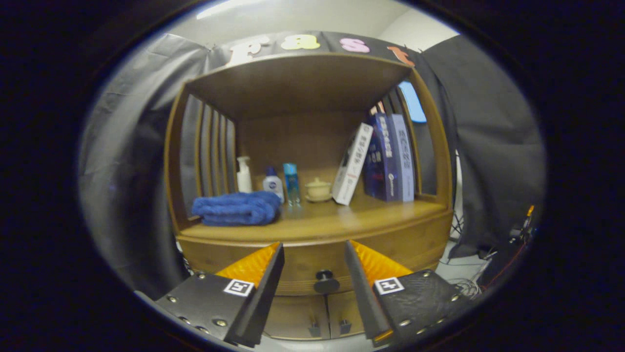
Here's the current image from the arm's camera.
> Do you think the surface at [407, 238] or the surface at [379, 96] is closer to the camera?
Going with the surface at [407, 238].
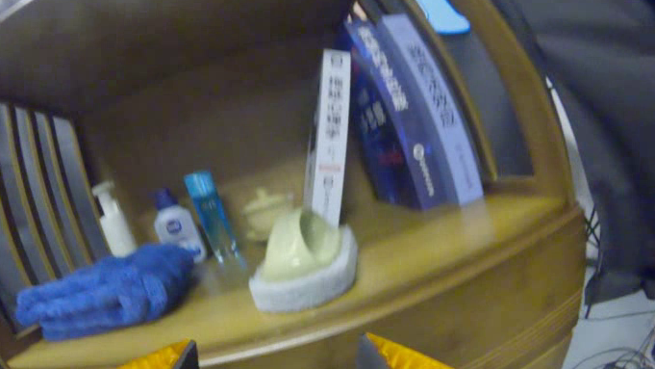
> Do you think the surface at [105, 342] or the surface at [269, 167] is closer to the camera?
Going with the surface at [105, 342].
